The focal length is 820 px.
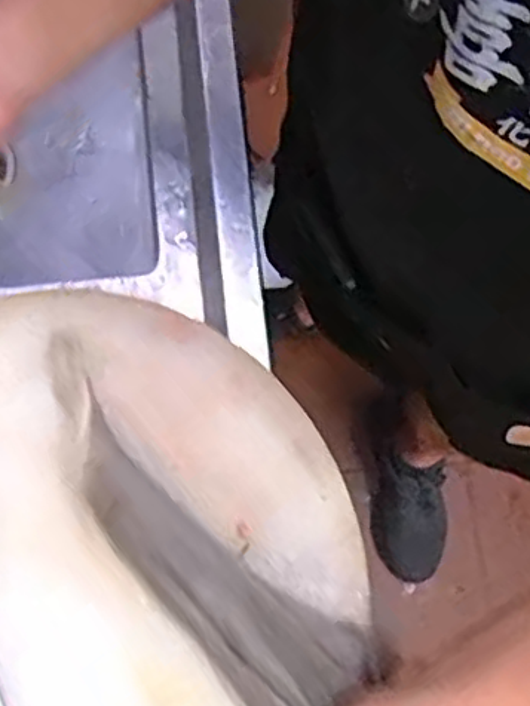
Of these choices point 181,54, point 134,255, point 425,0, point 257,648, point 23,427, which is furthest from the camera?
point 134,255

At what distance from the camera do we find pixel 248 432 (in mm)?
563

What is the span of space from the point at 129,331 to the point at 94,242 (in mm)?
393

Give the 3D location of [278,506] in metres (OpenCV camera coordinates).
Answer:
(0.007, 0.099, 0.555)

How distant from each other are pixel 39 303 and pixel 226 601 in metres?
0.229

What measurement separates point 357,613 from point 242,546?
0.080m

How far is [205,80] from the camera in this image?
2.132 feet

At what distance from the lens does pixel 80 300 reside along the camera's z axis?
55.3cm

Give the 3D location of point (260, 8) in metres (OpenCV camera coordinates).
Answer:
(-0.003, -0.272, 0.634)

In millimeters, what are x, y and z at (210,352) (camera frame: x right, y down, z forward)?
(-38, -1, 565)

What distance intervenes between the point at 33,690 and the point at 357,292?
0.326m

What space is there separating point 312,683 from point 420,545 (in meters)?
0.866

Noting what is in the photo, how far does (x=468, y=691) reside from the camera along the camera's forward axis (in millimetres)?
414

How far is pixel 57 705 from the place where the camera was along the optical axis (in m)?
0.536

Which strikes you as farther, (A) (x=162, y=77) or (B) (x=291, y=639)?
(A) (x=162, y=77)

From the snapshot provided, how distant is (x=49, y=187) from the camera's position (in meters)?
0.923

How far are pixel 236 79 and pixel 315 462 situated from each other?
303 mm

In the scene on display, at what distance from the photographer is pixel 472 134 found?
311 millimetres

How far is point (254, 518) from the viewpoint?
55.1 centimetres

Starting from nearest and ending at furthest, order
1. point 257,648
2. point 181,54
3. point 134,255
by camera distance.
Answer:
point 257,648, point 181,54, point 134,255

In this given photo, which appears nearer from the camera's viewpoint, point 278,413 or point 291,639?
point 291,639

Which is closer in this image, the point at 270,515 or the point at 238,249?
the point at 270,515

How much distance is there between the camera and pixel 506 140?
306mm
